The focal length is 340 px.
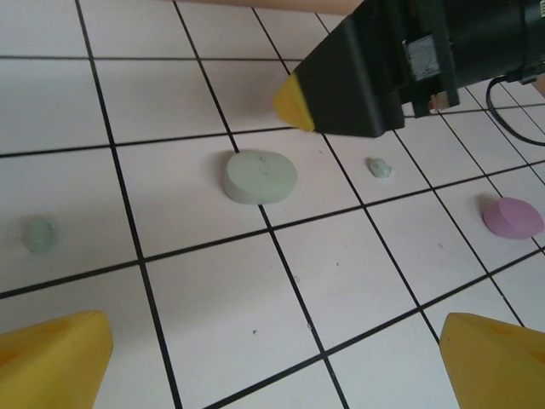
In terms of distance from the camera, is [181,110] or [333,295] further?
[181,110]

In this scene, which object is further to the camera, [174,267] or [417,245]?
[417,245]

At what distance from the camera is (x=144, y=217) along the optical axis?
0.797 feet

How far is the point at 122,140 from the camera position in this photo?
269 millimetres

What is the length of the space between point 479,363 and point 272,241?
0.642 feet

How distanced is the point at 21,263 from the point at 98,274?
4.4cm

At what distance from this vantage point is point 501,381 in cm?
6.9

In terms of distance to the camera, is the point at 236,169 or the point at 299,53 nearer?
the point at 236,169

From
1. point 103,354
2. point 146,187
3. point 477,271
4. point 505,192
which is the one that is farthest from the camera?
point 505,192

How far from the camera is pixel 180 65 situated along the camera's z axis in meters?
0.333

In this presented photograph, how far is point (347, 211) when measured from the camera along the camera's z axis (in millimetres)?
307

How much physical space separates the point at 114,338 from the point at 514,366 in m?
0.200

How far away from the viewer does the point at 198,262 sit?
239 millimetres

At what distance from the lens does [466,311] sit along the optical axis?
0.293 meters

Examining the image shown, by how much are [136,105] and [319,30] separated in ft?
0.935

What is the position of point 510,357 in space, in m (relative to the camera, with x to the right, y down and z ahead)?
(0.048, 0.030, 0.067)

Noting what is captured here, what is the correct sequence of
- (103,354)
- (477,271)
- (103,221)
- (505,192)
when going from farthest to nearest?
(505,192)
(477,271)
(103,221)
(103,354)

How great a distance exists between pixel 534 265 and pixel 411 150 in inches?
6.89

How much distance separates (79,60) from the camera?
29.6 cm

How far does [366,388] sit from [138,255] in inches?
7.17

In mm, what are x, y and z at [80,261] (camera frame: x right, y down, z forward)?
(-122, 35, 215)

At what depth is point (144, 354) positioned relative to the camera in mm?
200

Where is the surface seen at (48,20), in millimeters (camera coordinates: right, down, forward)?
(-205, -171, 307)
